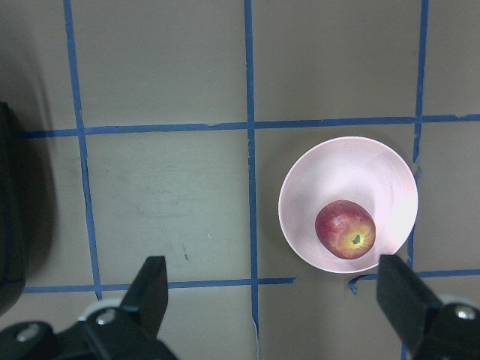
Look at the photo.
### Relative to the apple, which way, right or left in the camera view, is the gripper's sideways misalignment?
left

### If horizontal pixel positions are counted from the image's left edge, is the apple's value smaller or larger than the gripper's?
larger

